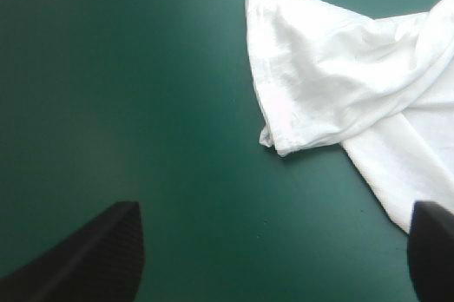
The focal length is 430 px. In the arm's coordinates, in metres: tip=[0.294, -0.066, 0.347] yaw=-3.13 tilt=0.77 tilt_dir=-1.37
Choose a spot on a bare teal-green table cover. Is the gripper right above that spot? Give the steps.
Bare teal-green table cover: at (131, 105)
Spot straight below the gripper: (338, 273)
Gap right in the image ~ -0.209 m
Gap up in the image ~ 0.179 m
Image right, in the arm's axes = (cos(yaw), sin(yaw)) = (cos(-3.13), sin(-3.13)) = (-1.000, -0.012)
Image up, in the arm's axes = (-sin(yaw), cos(yaw)) = (0.012, -1.000)
Move = gap right * image right + gap up * image up = -0.209 * (-1.000, -0.012) + 0.179 * (0.012, -1.000) = (0.211, -0.176) m
Goal = tip + move = (0.294, -0.066) + (0.211, -0.176) = (0.505, -0.242) m
Length of the move = sqrt(0.211**2 + (-0.176)**2) = 0.275 m
Lined up (within 0.02 m)? 0.275 >= 0.02, so no
